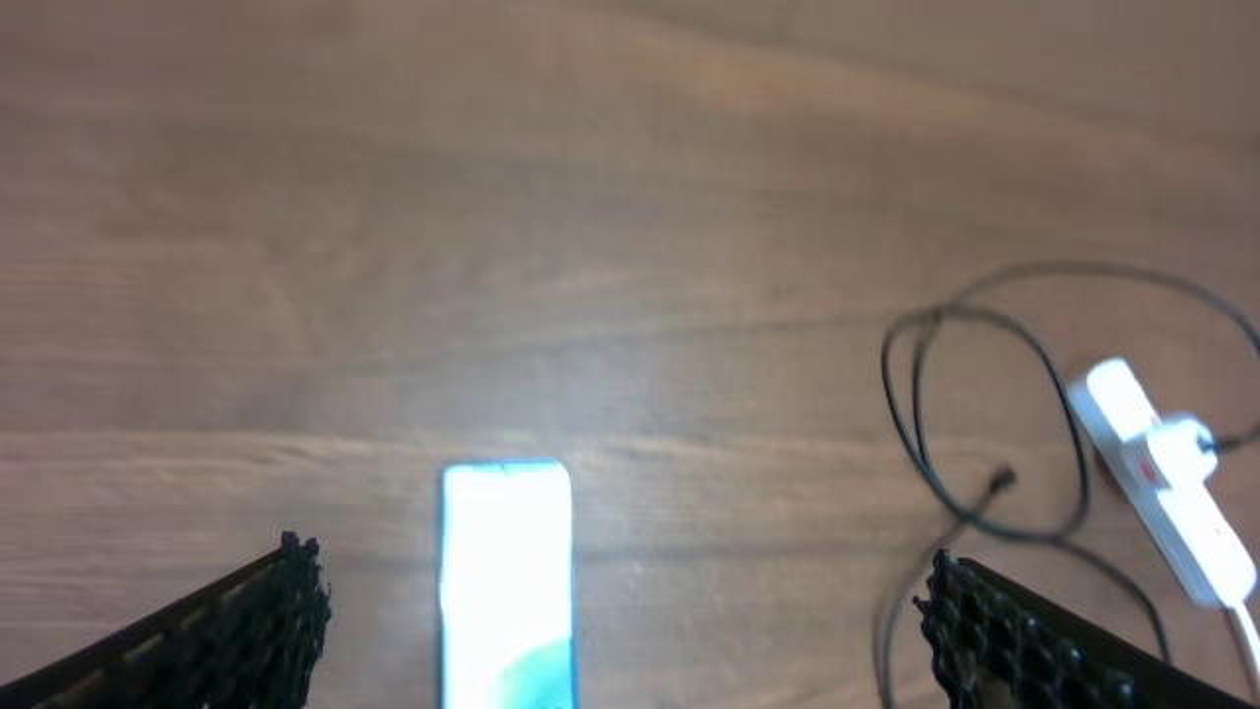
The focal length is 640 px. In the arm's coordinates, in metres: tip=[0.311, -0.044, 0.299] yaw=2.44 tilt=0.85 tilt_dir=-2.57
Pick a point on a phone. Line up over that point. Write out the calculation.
Phone: pixel (504, 580)
Spot straight below the gripper: (464, 581)
Error right in the picture ~ 0.023 m
Error up in the picture ~ 0.001 m
Picture right, in the arm's axes = (cos(yaw), sin(yaw)) = (cos(2.44), sin(2.44)) = (-0.764, 0.645)
Picture up, in the arm's axes = (-sin(yaw), cos(yaw)) = (-0.645, -0.764)
Move = error right * picture right + error up * picture up = 0.023 * (-0.764, 0.645) + 0.001 * (-0.645, -0.764) = (-0.018, 0.014) m
New position = tip + move = (0.311, -0.044) + (-0.018, 0.014) = (0.293, -0.030) m
Length of the move = sqrt((-0.018)**2 + 0.014**2) = 0.023 m
Lined up before moving (within 0.02 m)? 0.023 >= 0.02, so no
